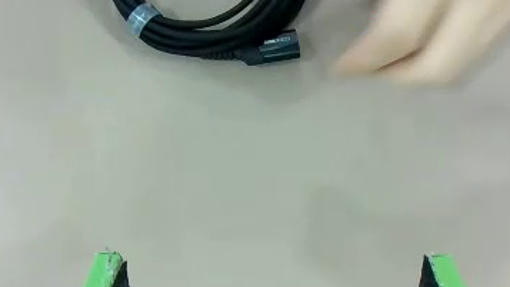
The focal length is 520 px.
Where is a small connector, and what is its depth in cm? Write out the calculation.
Pixel: (280, 47)
Edges: (237, 58), (299, 42)
Size in the image = √((299 - 237)² + (58 - 42)²) = 64 px
True size ≈ 3.5 cm
Depth = focal length × true size / size in the image = 520 × 3.5 / 64 = 28.4 cm
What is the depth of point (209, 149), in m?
0.29
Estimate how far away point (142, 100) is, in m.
0.29
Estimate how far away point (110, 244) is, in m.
0.29
